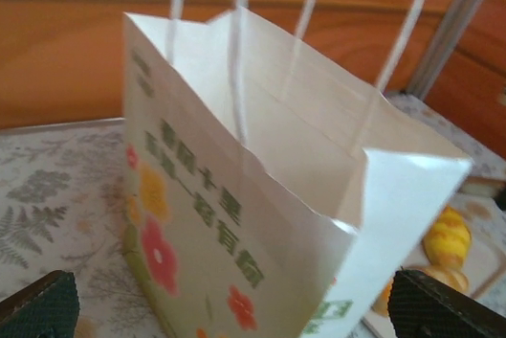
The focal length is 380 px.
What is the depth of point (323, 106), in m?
0.27
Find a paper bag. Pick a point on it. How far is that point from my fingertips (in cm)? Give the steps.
Where the fingertips would meet: at (233, 288), depth ≈ 9.6 cm
Paper bag: at (257, 206), depth ≈ 17.0 cm
Ahead = object depth - fingertip depth = 17.0 - 9.6 = 7.4 cm
Right of the fingertips ≈ 1.2 cm
Down from the fingertips ≈ -1.2 cm
Total distance = sqrt(ahead^2 + right^2 + down^2) = sqrt(7.4^2 + 1.2^2 + (-1.2)^2) = 7.6 cm
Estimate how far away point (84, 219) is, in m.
0.44
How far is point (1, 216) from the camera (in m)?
0.42
